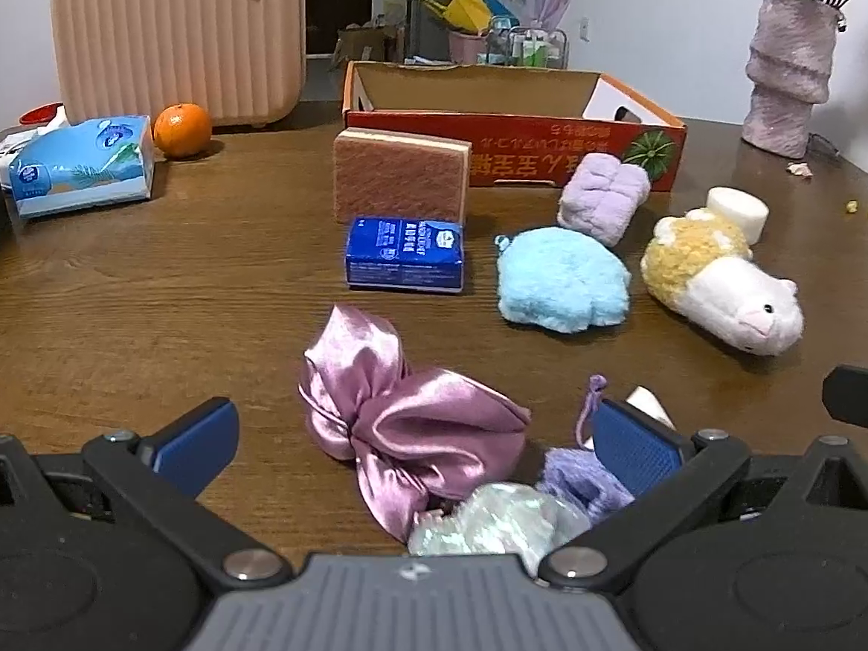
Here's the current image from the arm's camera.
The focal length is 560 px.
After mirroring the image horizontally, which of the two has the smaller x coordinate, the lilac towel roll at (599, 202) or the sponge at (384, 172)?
The lilac towel roll.
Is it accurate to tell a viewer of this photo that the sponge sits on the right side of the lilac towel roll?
No.
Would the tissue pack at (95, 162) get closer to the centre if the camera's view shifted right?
No.
